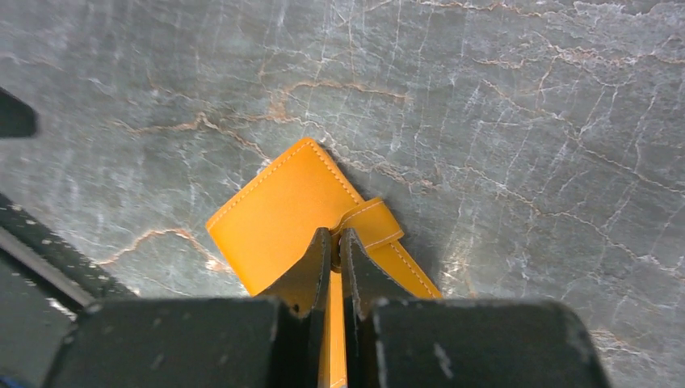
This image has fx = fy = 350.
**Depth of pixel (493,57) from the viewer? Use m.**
0.165 metres

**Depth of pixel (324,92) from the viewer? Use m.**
0.182 metres

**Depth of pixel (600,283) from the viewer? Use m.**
0.156 metres

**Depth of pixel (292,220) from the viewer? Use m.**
0.173 metres

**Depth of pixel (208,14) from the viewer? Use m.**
0.195 metres

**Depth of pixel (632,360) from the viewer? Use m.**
0.154 metres

